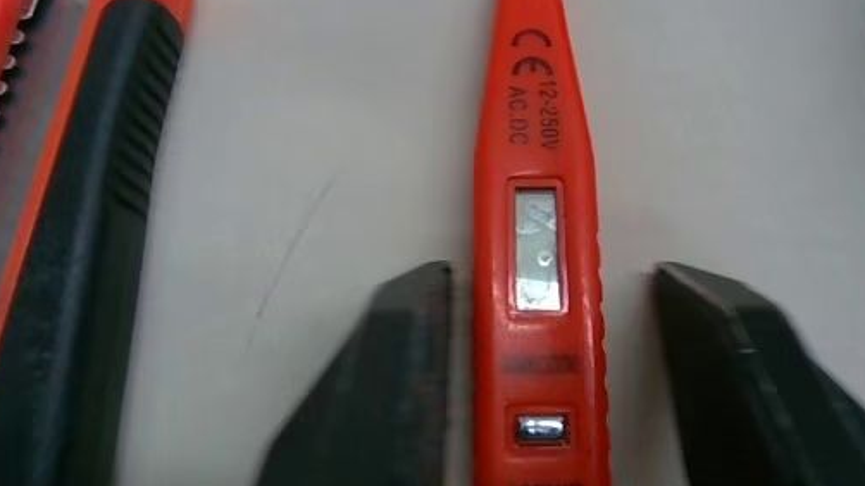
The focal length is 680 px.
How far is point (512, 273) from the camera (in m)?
0.093
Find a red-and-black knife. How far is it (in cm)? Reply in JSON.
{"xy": [81, 188], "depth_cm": 8.9}
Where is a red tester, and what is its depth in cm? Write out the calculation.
Pixel: (538, 102)
Edge pixels: (472, 237), (597, 230)
Apparent size = √((597 - 472)² + (237 - 230)²) = 125 px
Physical size ≈ 1.8 cm
Distance from the camera = focal length × physical size / apparent size = 680 × 1.8 / 125 = 9.8 cm
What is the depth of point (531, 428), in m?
0.087
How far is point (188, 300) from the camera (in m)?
0.100
